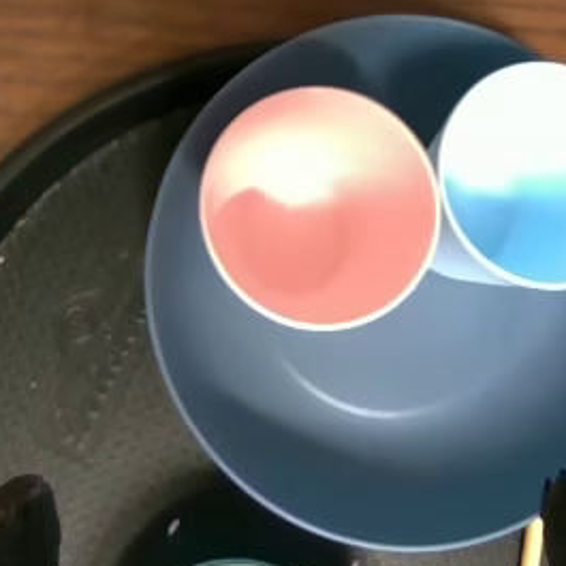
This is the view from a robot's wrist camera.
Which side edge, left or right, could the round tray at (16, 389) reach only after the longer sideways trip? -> Right
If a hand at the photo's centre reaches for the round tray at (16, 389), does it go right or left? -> Left
